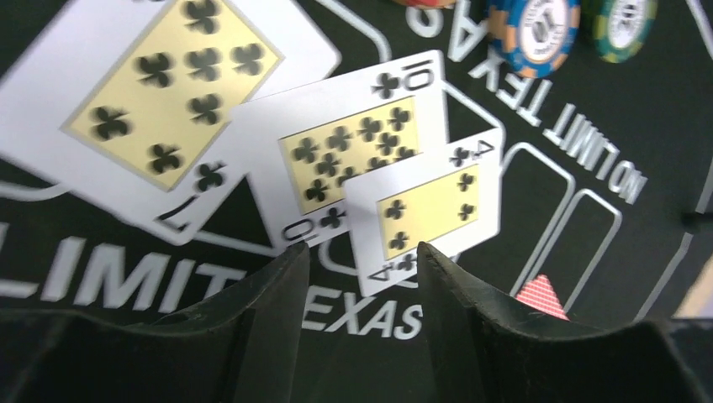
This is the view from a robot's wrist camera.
### Select the object closer to the gripper's fingertips: the green chip located at (626, 25) or the seven located at (160, 101).
the seven

### Which object is more distant from the gripper's fingertips, the ten located at (353, 143) or the blue-and-orange chip located at (534, 29)?
the blue-and-orange chip

